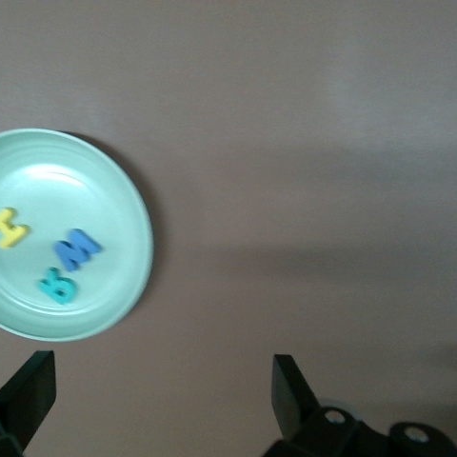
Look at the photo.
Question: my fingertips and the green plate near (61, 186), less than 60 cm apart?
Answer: Yes.

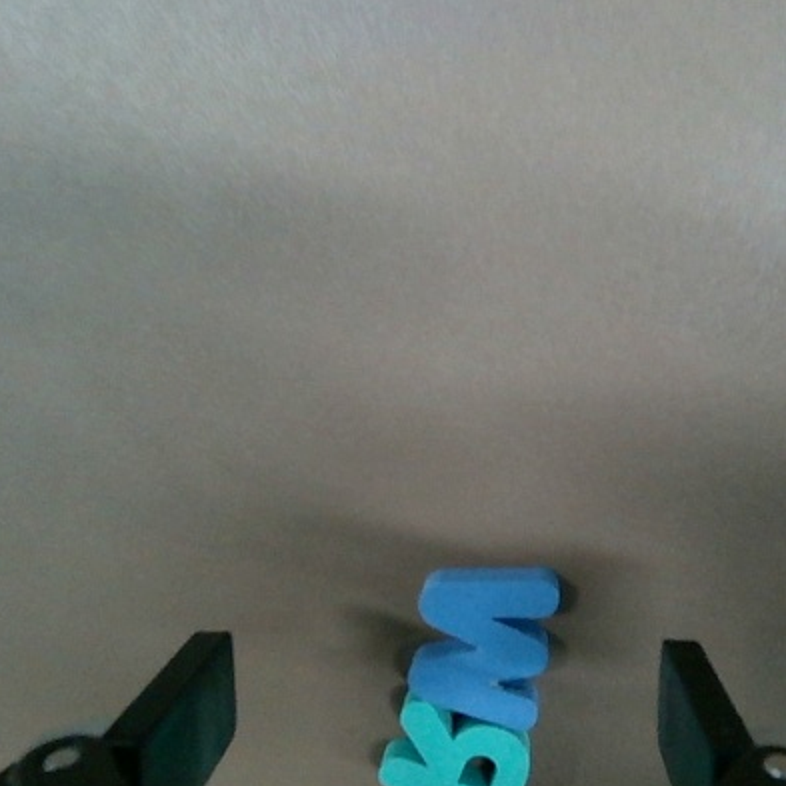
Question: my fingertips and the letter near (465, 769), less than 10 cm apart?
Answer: Yes.

